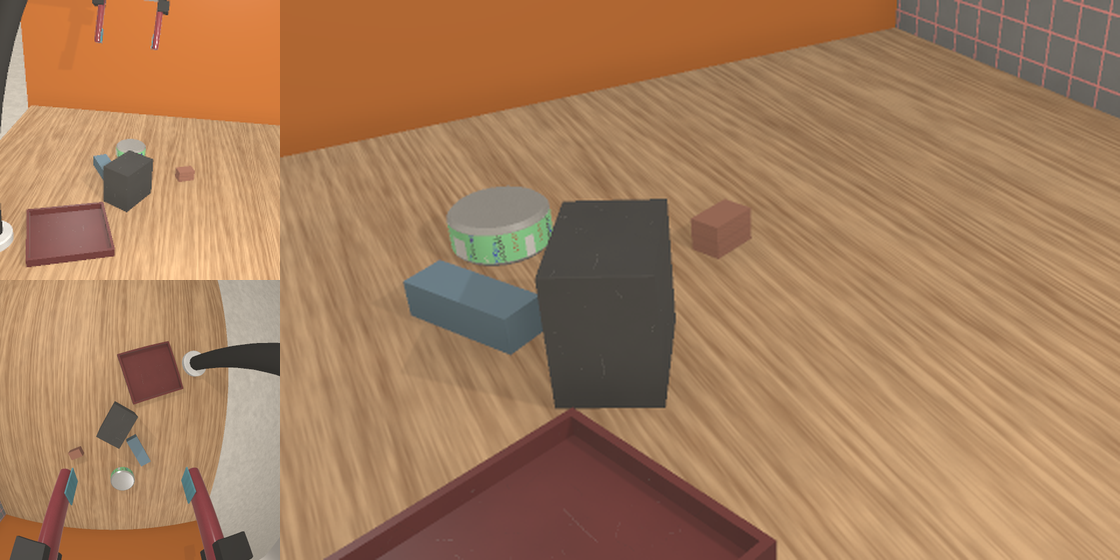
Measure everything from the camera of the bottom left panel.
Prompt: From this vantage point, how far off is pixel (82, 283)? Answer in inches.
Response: I'd estimate 15.7 inches.

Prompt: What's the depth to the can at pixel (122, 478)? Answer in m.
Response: 0.517 meters from the camera.

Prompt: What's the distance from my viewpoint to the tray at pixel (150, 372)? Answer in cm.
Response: About 49.7 centimeters.

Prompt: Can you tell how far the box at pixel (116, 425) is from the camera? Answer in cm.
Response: Depth: 41.5 centimeters.

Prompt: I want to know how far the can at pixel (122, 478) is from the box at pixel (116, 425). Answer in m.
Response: Approximately 0.214 meters.

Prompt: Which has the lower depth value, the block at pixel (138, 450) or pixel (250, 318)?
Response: The block at pixel (138, 450) is in front.

